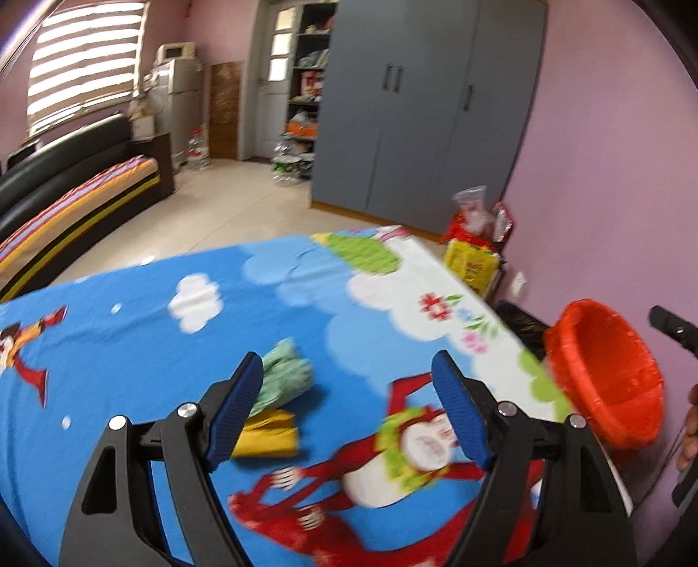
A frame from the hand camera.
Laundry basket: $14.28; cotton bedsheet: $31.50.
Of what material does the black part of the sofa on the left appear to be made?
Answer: Leather or imitation leather
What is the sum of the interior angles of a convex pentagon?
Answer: 540 degrees
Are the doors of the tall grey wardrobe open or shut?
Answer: The doors of the tall grey wardrobe are shut.
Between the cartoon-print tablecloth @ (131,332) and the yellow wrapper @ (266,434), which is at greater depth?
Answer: The cartoon-print tablecloth is further.
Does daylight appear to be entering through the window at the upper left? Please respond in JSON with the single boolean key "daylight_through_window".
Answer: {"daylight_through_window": true}
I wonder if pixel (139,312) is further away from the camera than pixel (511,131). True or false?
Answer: False
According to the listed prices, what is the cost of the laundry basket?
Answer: The laundry basket costs $14.28.
